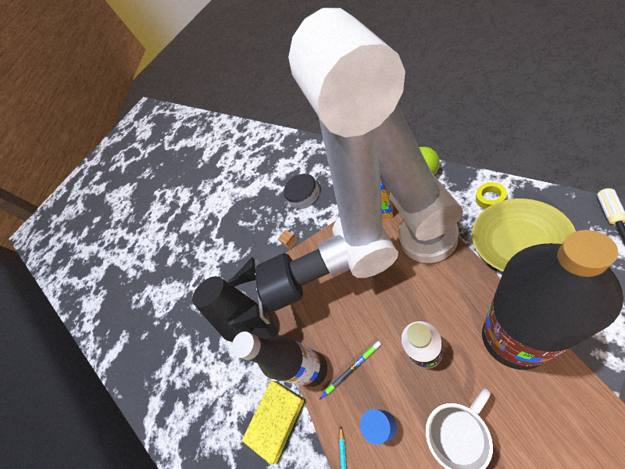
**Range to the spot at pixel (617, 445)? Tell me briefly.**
37.7cm or so.

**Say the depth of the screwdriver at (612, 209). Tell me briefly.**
Close to 48.4cm.

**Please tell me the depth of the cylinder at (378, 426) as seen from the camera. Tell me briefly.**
42.0cm or so.

